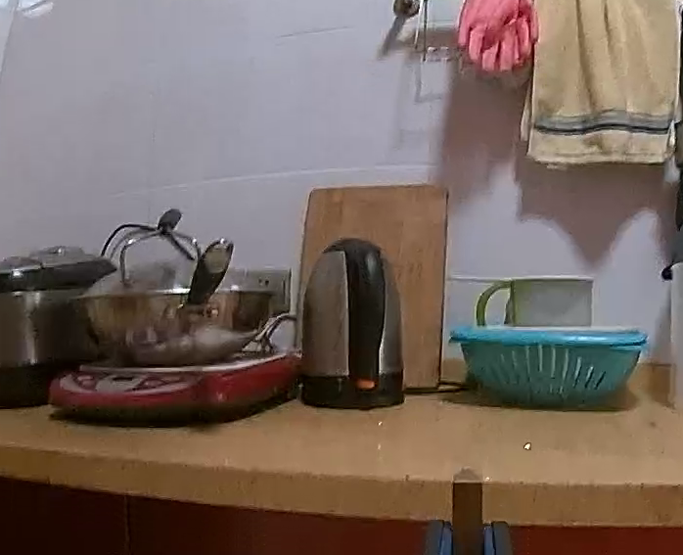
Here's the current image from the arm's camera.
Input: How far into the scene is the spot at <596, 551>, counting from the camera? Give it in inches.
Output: Approx. 17.4in
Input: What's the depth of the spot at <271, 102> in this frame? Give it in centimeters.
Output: Approx. 117.4cm
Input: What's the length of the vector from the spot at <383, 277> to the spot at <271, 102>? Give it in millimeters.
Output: Approx. 548mm
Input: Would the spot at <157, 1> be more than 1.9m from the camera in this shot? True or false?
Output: False
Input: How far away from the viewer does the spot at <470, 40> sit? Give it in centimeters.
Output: Approx. 93.6cm
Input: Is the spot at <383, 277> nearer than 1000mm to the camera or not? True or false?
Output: True
